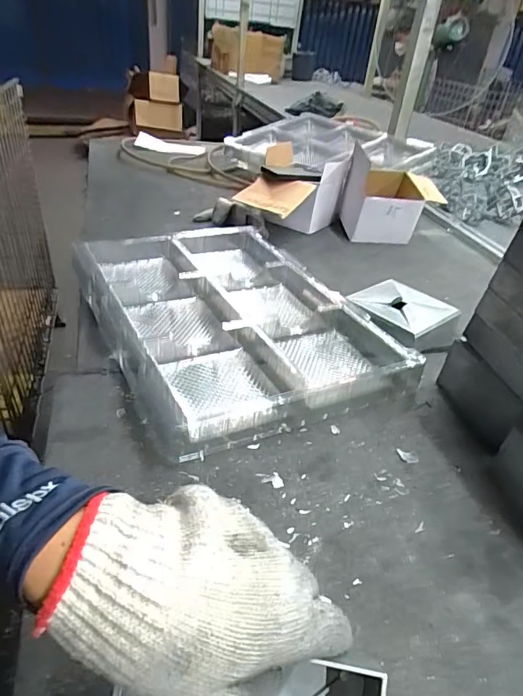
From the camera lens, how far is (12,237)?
1.806 m

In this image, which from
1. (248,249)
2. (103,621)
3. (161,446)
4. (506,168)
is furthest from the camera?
(506,168)

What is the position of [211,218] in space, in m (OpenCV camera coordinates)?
(-0.104, -0.264, 0.990)

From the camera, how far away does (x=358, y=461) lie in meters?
0.492

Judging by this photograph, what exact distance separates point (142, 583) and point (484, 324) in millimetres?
487

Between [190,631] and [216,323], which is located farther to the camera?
[216,323]

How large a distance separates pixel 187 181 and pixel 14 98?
85.5 cm

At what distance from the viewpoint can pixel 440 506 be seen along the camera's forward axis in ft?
1.487

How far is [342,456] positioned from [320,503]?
0.236 feet

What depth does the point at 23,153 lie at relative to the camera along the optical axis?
66.58 inches

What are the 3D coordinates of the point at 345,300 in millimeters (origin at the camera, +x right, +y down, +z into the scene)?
(121, -67, 699)

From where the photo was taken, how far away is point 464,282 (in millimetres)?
879

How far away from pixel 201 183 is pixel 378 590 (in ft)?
3.606

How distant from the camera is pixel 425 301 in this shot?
28.47 inches

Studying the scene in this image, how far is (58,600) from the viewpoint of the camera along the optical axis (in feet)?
0.615

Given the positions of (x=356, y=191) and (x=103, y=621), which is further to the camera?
(x=356, y=191)

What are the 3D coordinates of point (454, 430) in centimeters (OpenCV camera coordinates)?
(22.6, 9.8, 55.5)

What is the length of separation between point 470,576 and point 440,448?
0.154 metres

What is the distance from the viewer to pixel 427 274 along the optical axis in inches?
35.01

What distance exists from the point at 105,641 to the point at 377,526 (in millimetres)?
297

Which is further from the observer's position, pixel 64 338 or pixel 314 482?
pixel 64 338

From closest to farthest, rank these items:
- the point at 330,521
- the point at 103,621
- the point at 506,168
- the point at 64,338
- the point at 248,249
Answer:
the point at 103,621 → the point at 330,521 → the point at 248,249 → the point at 506,168 → the point at 64,338

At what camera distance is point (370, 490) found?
1.504 feet
